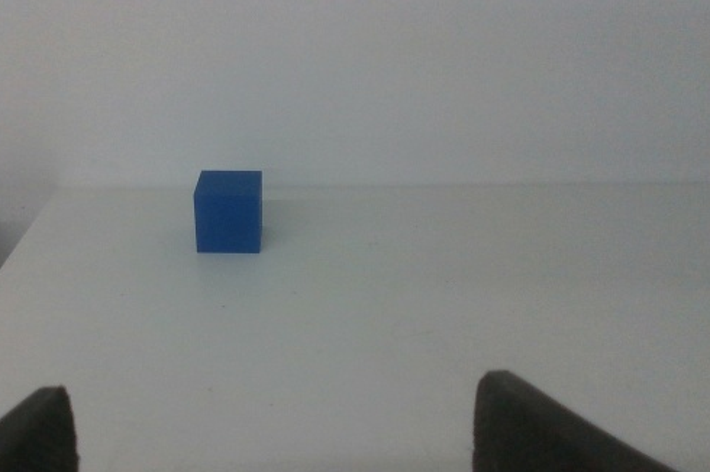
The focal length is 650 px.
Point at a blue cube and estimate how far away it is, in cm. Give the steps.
Position in the image: (228, 188)
Opposite edges: (228, 171), (228, 252)
Size in the image = 252 - 171 = 81 px
True size ≈ 6.7 cm
Depth = focal length × true size / size in the image = 650 × 6.7 / 81 = 53.8 cm
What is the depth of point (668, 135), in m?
0.625
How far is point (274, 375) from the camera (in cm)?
39.8
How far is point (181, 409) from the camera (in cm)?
37.2
